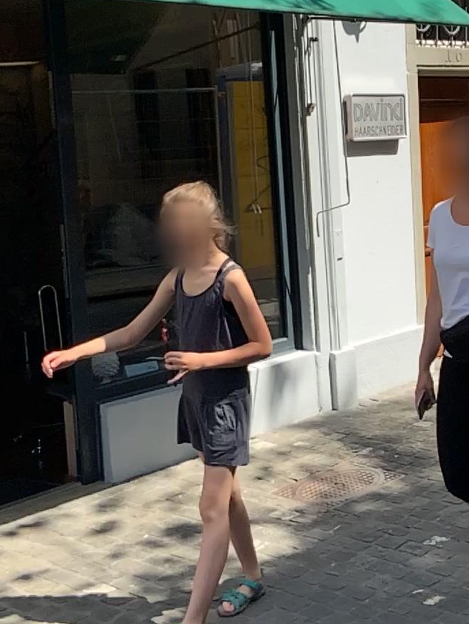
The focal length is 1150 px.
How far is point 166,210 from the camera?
3.60 m

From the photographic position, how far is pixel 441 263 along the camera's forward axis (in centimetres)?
356

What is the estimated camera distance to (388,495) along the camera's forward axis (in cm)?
493

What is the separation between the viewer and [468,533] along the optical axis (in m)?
4.47

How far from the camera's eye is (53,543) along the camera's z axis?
4.78 metres

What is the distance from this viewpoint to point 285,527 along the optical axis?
4.63 metres
